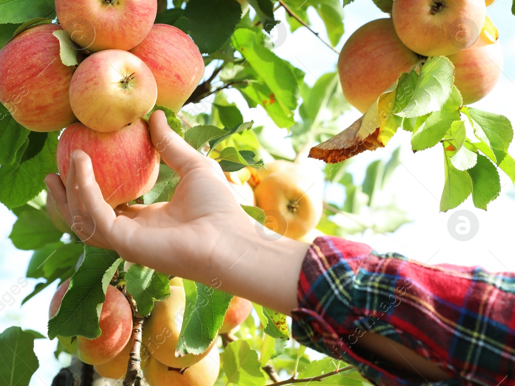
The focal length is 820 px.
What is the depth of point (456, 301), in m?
0.441
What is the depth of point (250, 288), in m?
0.485
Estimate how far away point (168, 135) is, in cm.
52.4
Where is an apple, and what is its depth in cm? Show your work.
Pixel: (34, 79)
Edges: (24, 30), (45, 131)
Apparent span = √((45 − 24)² + (131 − 30)²) = 103 px
Real span ≈ 6.5 cm
Distance from the camera = focal length × real span / apparent span = 820 × 6.5 / 103 = 51.7 cm
